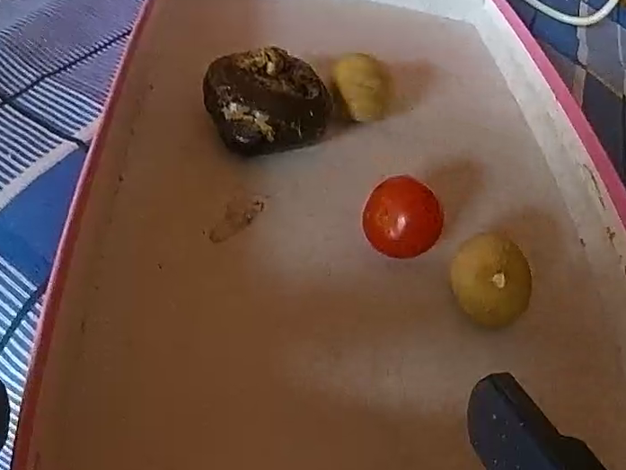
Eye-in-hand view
Input: If the pale yellow-brown round fruit seen at (489, 265)'s image x-coordinate (increasing rightward) were mistakenly reported using the dark lumpy fruit seen at (264, 99)'s, would the value be too small or too large?
Output: too small
Input: In top-left-origin pixel coordinates, would checking whether the y of the red tomato seen at (403, 216) is below the y of the dark lumpy fruit seen at (264, 99) numerically return true?
Output: no
Input: If the gripper is at the image centre, which way, left or right, must it move in the image to reach the pale yellow-brown round fruit seen at (489, 265)?
Output: right
Input: With a barrier placed midway between the red tomato seen at (403, 216) and the dark lumpy fruit seen at (264, 99), which side of it in the image, right or left, would the arm reach to grab the red tomato seen at (403, 216)?
Output: right
Input: Scanning this photo from top to bottom, which do you reach first, the dark lumpy fruit seen at (264, 99) or the red tomato seen at (403, 216)?
Output: the dark lumpy fruit
